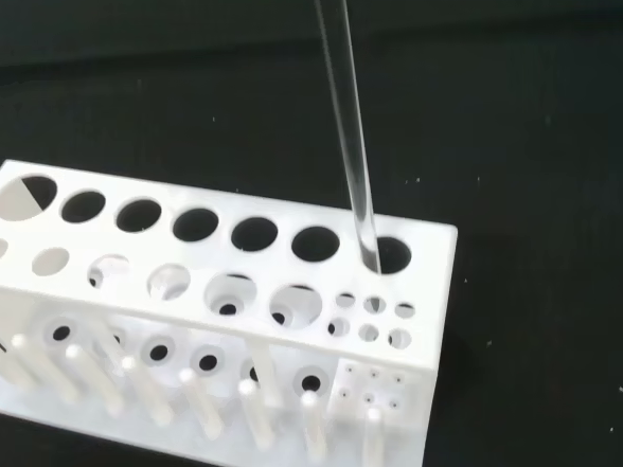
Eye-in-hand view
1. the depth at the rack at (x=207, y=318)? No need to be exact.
That's 10 inches.
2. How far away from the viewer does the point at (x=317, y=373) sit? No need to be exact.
I'd say 13 inches.
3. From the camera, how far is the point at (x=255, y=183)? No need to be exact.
Depth: 17 inches.
